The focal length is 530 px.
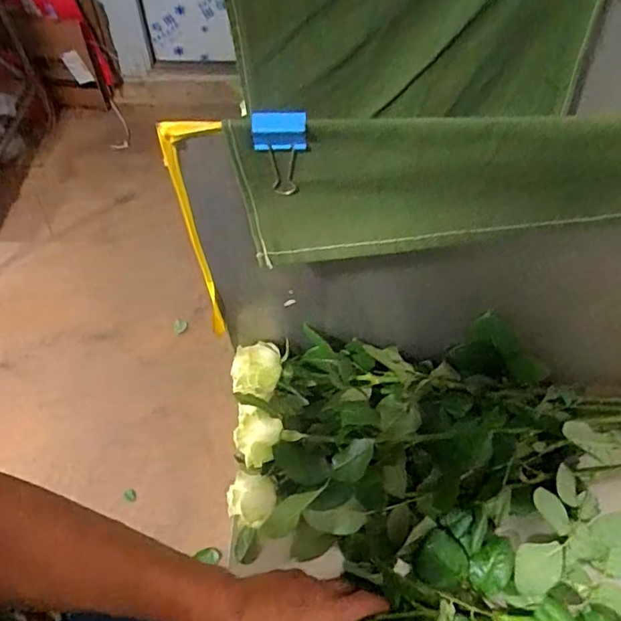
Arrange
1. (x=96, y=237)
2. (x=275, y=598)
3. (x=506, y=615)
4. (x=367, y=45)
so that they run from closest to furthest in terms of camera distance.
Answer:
(x=275, y=598), (x=506, y=615), (x=367, y=45), (x=96, y=237)

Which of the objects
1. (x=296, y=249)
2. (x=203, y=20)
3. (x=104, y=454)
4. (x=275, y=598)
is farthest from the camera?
(x=203, y=20)

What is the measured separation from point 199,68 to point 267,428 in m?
1.787

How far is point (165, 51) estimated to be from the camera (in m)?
1.775

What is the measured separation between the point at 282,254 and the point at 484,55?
0.414m

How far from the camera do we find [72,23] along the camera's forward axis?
4.905 feet

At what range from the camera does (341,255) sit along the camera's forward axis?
0.380 metres

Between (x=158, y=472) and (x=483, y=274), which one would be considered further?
(x=158, y=472)

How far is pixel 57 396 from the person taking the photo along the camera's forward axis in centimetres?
137.6

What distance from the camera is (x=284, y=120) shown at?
0.298 meters

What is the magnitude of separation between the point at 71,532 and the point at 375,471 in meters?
0.273

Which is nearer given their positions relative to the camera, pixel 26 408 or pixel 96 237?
pixel 26 408

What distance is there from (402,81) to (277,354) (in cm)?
36.7

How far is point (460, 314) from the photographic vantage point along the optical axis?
506 millimetres

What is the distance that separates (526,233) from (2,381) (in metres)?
1.405

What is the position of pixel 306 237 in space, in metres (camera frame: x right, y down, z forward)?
(-0.003, -0.052, 0.375)

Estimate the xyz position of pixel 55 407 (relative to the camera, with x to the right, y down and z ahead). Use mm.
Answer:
(-657, 251, 1355)

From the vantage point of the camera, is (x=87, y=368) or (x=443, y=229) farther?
(x=87, y=368)

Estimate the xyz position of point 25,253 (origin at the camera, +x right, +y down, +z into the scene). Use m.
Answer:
(-0.847, -0.168, 1.566)

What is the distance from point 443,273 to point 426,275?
0.55 inches

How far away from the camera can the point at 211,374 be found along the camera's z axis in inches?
55.16

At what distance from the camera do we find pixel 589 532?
1.796 ft

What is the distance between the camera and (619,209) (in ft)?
1.164
